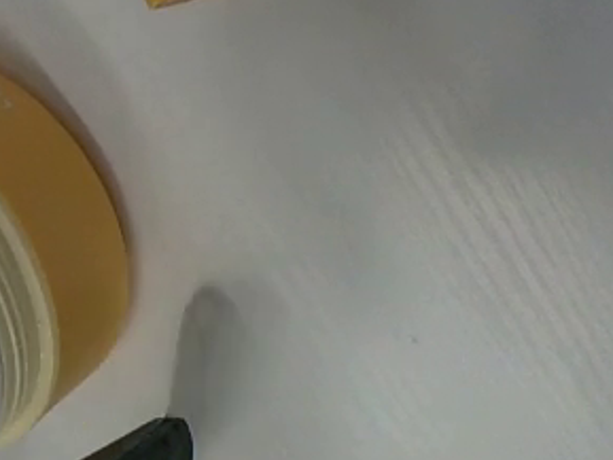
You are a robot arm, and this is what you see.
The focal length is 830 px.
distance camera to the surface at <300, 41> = 0.21 meters.
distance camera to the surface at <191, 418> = 0.28 meters.
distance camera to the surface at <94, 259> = 0.24 meters.
